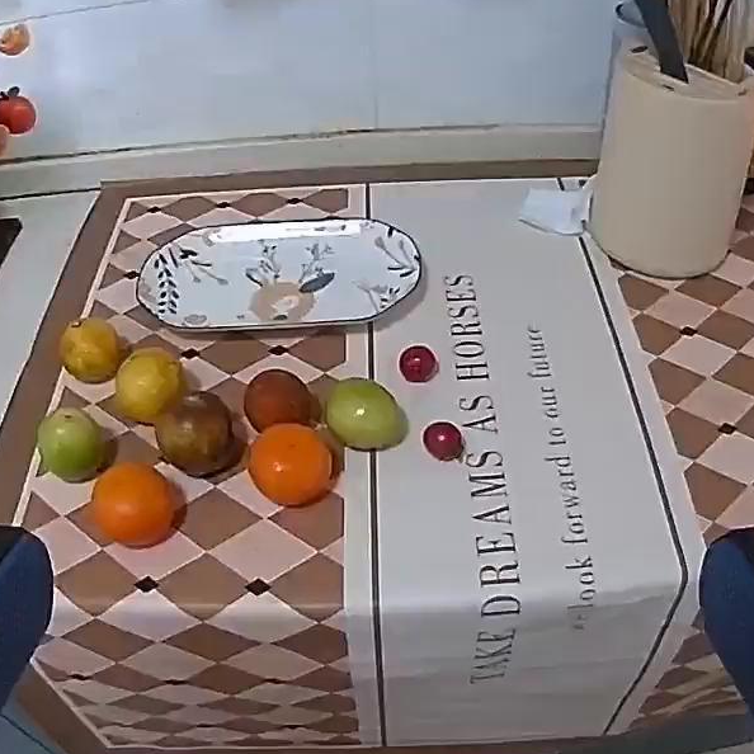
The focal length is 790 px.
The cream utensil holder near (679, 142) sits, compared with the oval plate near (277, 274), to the right in the photo.
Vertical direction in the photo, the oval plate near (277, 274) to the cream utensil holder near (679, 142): up.
